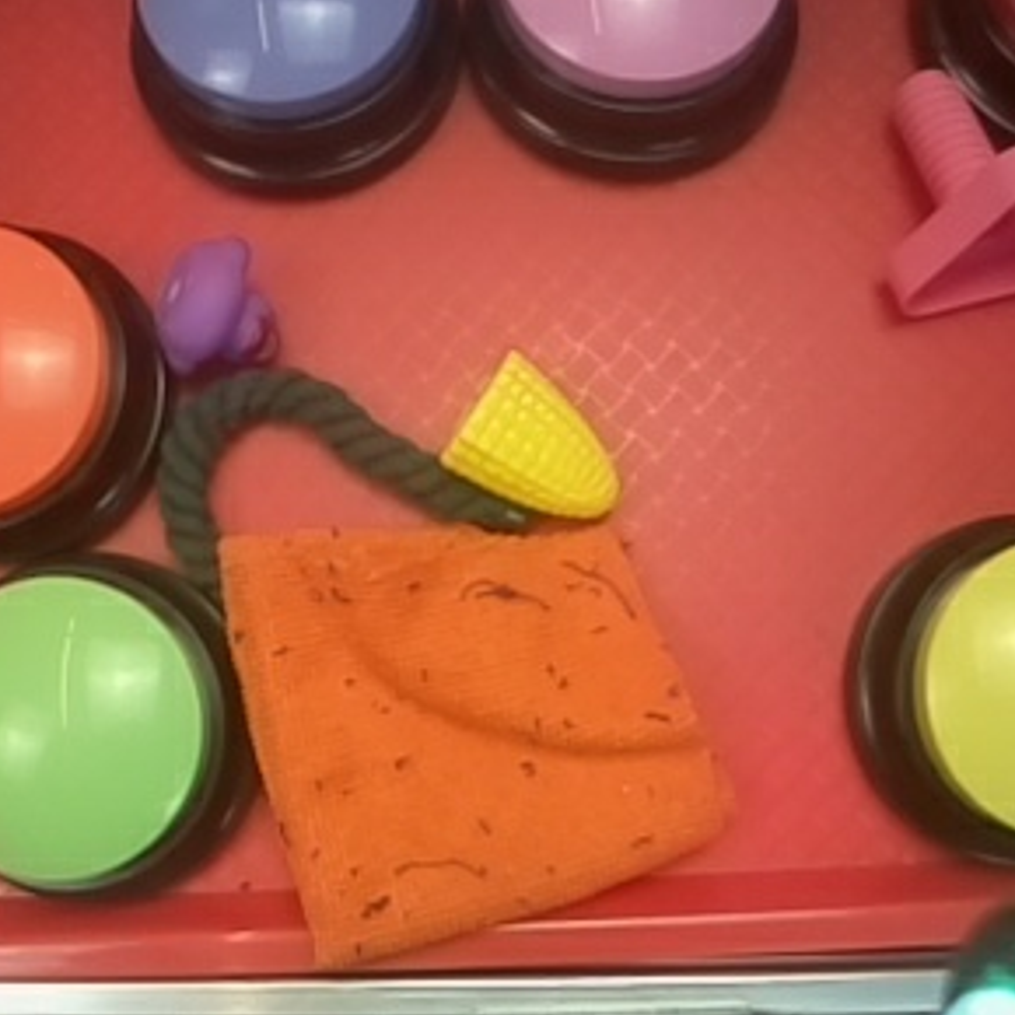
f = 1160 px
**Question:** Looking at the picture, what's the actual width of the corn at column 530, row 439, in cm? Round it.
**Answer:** 3 centimeters.

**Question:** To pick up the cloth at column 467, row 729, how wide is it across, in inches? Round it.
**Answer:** 4 inches.

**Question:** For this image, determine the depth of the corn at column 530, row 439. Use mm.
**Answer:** 272 millimeters.

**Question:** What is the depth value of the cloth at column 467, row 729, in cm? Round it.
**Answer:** 27 centimeters.

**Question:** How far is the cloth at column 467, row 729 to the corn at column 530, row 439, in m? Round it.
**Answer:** 0.07 meters.

